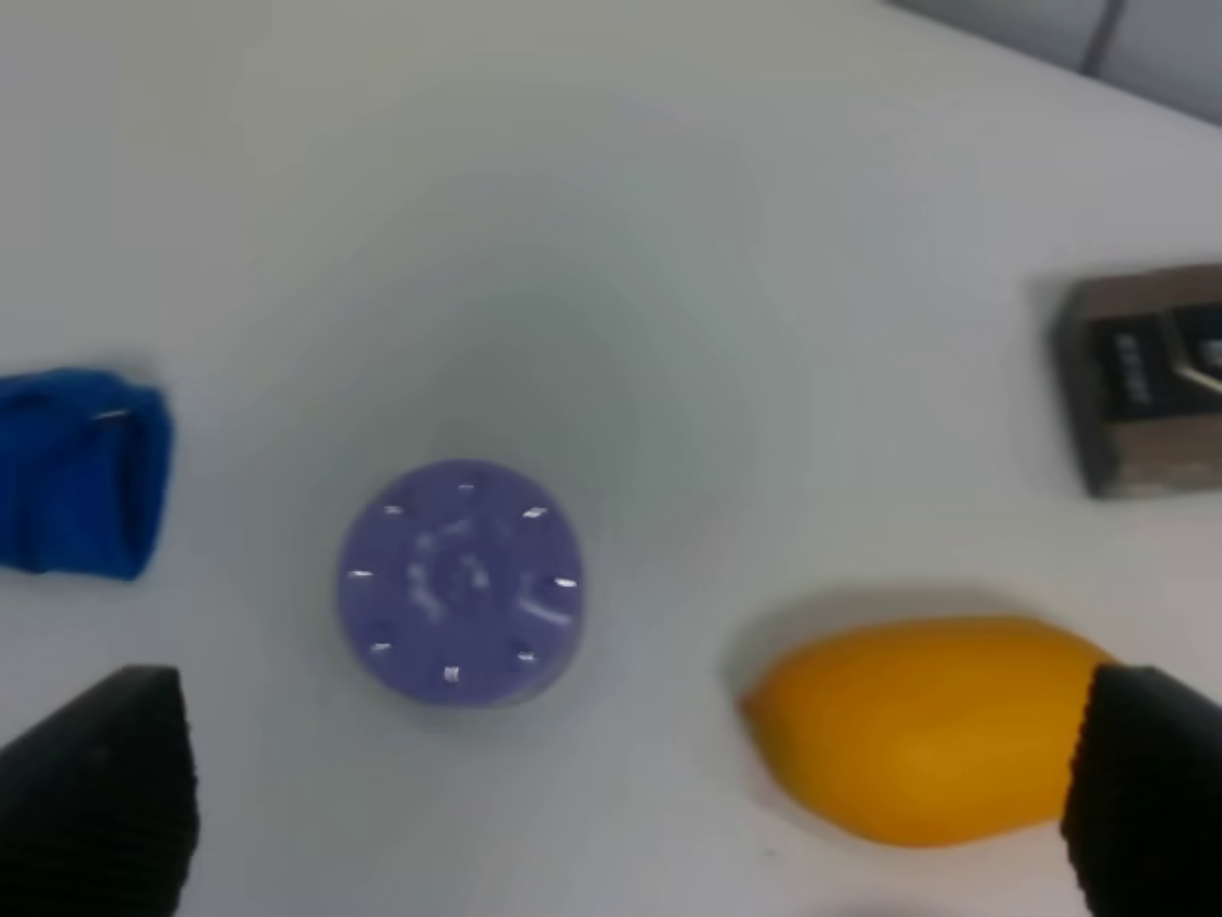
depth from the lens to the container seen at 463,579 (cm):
34.3
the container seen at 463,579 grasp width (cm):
7.4
